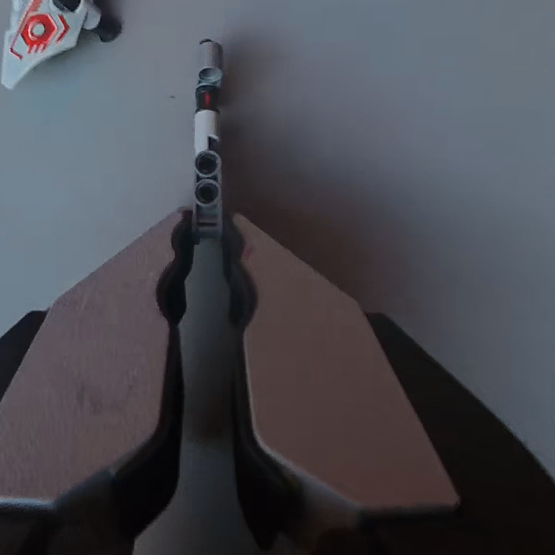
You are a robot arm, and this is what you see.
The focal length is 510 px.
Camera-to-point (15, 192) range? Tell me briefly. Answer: About 14.6 centimeters.
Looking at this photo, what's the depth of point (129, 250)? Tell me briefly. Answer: It's 10.9 centimeters away.
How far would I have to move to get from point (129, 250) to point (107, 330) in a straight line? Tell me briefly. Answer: approx 2.6 centimeters
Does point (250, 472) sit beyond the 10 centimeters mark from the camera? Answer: no
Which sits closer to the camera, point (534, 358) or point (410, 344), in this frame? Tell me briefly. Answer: point (410, 344)
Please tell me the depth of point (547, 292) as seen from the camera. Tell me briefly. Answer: Depth: 16.4 centimeters.
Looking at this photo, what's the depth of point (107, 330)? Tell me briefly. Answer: 8.8 centimeters.
